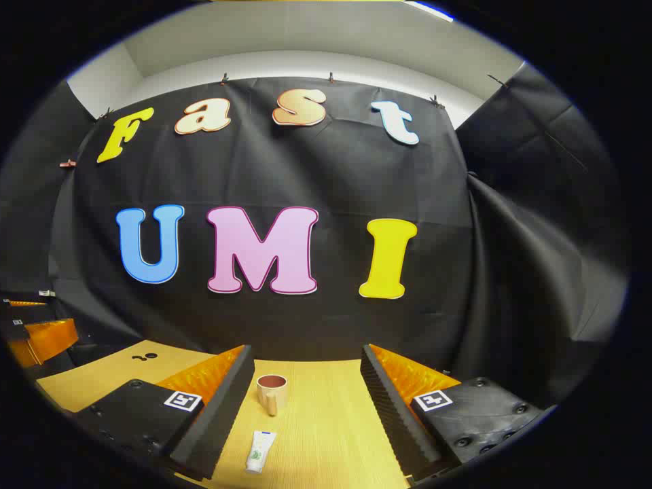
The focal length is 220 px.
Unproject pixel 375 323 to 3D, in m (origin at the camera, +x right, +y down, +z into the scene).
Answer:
(0.179, 0.315, 0.713)

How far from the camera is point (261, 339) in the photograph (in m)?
0.682

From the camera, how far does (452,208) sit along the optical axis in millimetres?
729

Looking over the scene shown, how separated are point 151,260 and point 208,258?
9.03 inches

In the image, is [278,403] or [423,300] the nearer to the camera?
[278,403]

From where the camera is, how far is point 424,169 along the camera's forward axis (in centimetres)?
73.1

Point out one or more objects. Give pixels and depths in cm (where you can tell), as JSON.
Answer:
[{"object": "white toothpaste tube", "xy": [260, 451]}, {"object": "beige cup", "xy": [272, 393], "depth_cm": 37.7}]

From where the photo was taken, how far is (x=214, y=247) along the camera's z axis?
0.631 m

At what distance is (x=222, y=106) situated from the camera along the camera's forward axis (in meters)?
0.652

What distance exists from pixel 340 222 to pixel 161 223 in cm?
61.1

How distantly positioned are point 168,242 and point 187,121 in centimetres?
56.5

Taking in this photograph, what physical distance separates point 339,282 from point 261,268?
0.846 feet

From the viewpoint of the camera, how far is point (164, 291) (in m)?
0.614

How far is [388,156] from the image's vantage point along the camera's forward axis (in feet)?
2.359

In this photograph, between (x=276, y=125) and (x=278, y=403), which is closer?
(x=278, y=403)

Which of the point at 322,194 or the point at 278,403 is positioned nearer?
the point at 278,403

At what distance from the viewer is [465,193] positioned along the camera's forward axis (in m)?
0.740

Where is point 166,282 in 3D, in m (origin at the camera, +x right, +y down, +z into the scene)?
(-0.564, 0.153, 0.611)
